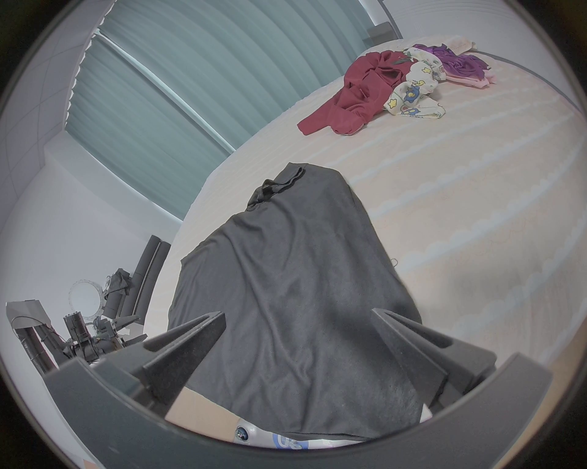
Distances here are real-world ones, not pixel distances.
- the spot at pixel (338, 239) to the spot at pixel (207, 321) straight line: 16.4 centimetres
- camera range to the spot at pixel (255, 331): 19.3 centimetres
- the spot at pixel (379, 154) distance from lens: 22.8 centimetres
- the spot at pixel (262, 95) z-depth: 110.5 centimetres
